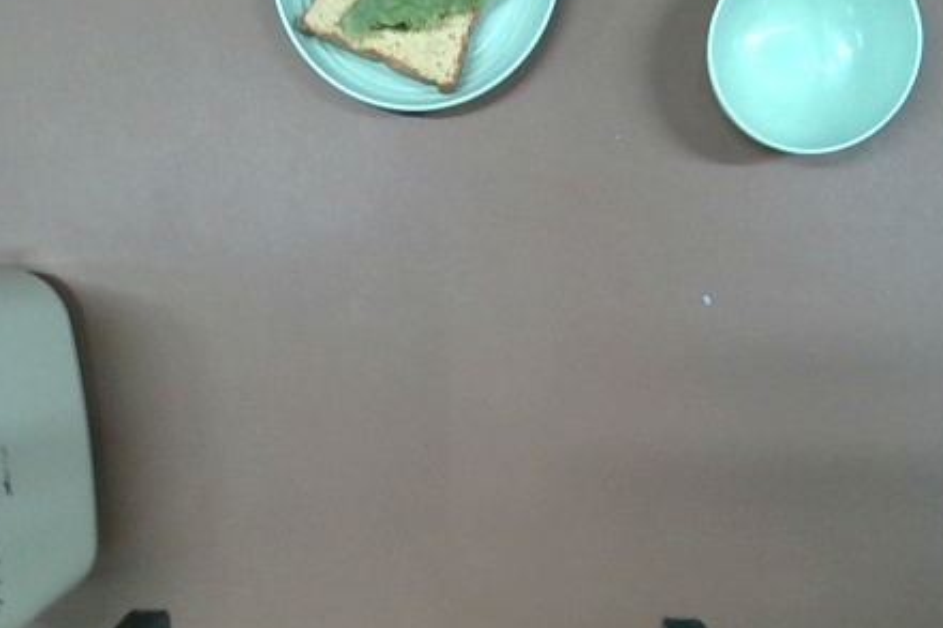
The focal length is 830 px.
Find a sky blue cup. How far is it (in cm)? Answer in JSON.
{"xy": [815, 30], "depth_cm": 56.0}
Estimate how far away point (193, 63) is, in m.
0.599
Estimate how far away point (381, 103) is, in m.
0.576
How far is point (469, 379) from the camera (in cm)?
61.7
